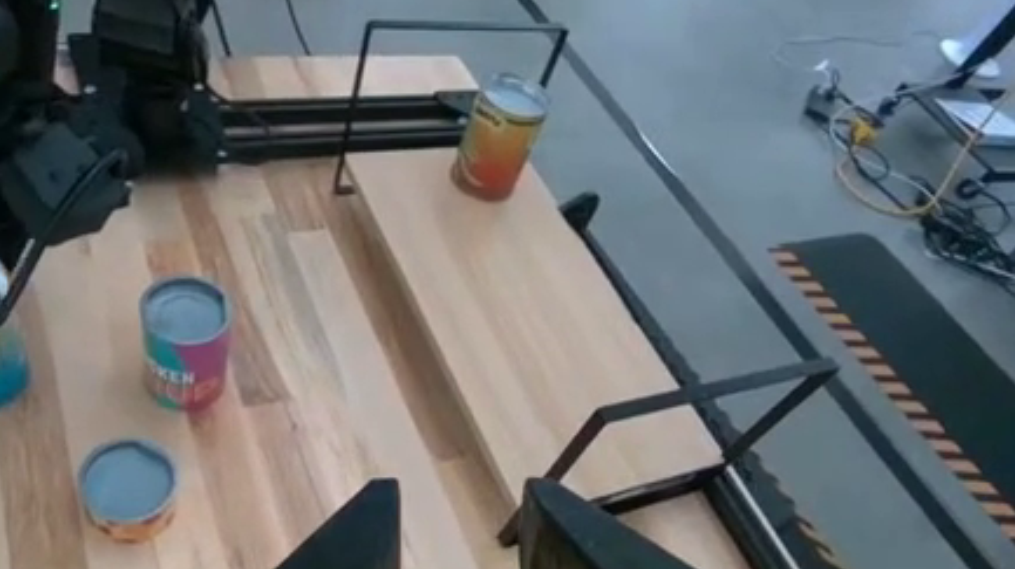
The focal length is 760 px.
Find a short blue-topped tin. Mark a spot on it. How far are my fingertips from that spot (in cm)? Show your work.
Where the fingertips would meet: pixel (470, 509), depth ≈ 10.9 cm
Short blue-topped tin: pixel (130, 490), depth ≈ 51.5 cm
Ahead = object depth - fingertip depth = 51.5 - 10.9 = 40.6 cm
Right of the fingertips ≈ -19.2 cm
Down from the fingertips ≈ 5.7 cm
Total distance = √(ahead² + right² + down²) = √(40.6² + (-19.2)² + 5.7²) = 45.3 cm
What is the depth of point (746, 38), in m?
3.310
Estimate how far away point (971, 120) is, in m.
3.050
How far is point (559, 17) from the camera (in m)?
3.052
